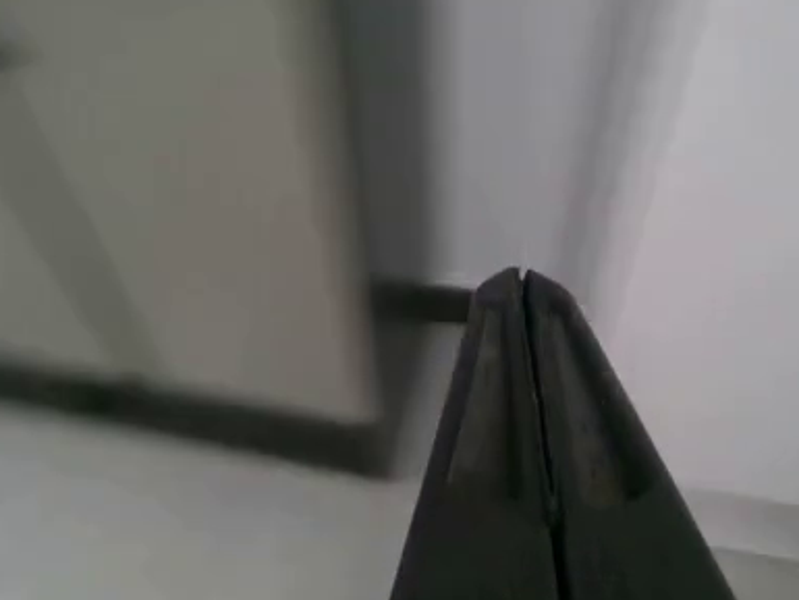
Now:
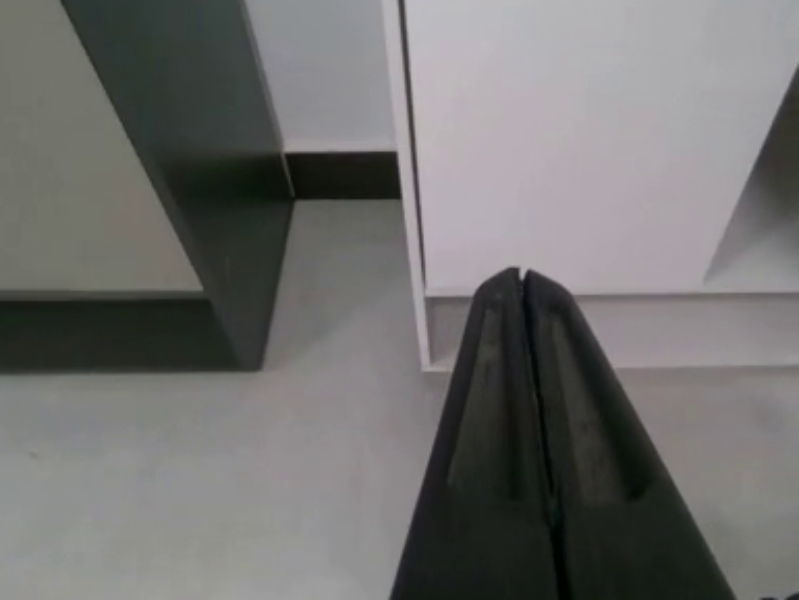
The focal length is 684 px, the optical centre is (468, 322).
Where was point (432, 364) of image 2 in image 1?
hidden
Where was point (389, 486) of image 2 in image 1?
out of view
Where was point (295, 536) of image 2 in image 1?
out of view
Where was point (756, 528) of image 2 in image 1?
out of view
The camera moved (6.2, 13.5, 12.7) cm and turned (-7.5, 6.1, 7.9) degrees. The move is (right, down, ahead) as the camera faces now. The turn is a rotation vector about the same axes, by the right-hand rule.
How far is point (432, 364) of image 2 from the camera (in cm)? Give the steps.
In image 1: hidden, so can't triangulate
Depth by eye ≈ 64.0 cm
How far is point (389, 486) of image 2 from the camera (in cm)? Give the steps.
In image 1: out of view, so can't triangulate
Depth by eye ≈ 59.7 cm
